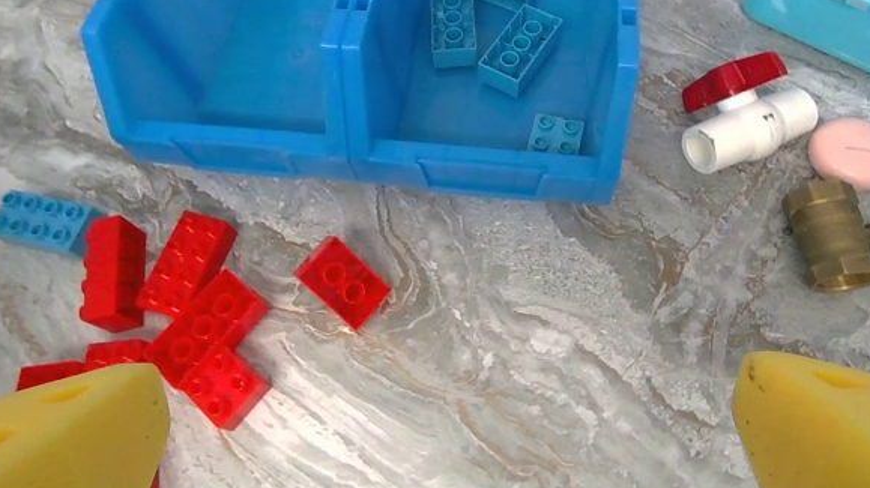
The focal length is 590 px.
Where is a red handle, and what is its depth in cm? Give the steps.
Position in the image: (737, 77)
Endpoints: (682, 98), (780, 59)
Size in pixels = √((780 - 682)² + (98 - 59)²) = 105 px
True size ≈ 6.6 cm
Depth = focal length · true size / size in pixels = 590 · 6.6 / 105 = 37.1 cm
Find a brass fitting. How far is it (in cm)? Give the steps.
Position in the image: (830, 231)
Endpoints: (814, 182), (853, 289)
Size in pixels = √((853 - 814)² + (289 - 182)²) = 114 px
True size ≈ 6.3 cm
Depth = focal length · true size / size in pixels = 590 · 6.3 / 114 = 32.6 cm
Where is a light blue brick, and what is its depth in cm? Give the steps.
Position in the image: (29, 219)
Endpoints: (37, 248), (48, 197)
Size in pixels = √((48 - 37)² + (248 - 197)²) = 52 px
True size ≈ 3.3 cm
Depth = focal length · true size / size in pixels = 590 · 3.3 / 52 = 37.4 cm
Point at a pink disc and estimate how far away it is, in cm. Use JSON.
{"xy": [851, 149], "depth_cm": 35.6}
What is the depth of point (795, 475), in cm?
7.9
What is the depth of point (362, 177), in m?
0.36
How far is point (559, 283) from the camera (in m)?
0.35
